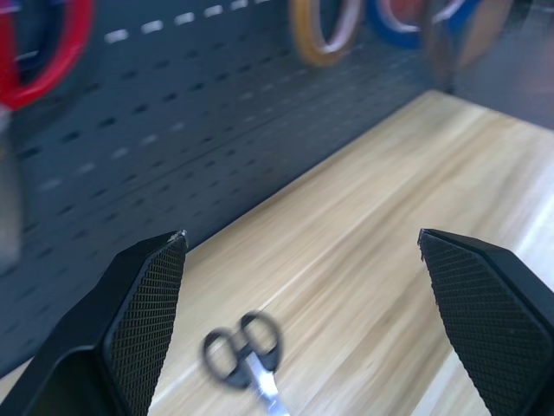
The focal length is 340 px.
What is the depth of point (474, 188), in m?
0.418
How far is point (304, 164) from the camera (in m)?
0.425
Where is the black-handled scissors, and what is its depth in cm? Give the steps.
Pixel: (254, 368)
Opposite edges: (207, 369), (279, 362)
Span in pixels = √((279 − 207)² + (369 − 362)²) = 72 px
Real span ≈ 5.6 cm
Distance = focal length × real span ÷ span in pixels = 340 × 5.6 ÷ 72 = 26.4 cm
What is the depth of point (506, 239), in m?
0.358
